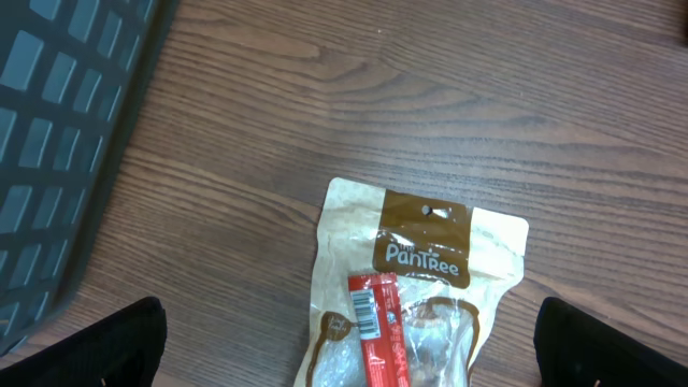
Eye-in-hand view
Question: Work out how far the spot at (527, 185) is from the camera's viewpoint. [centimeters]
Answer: 27.3

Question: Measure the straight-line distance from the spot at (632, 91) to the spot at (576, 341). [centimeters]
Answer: 29.1

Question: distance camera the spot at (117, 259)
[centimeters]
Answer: 27.7

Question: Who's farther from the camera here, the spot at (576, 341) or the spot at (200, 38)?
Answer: spot at (200, 38)

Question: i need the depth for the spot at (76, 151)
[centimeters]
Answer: 21.2

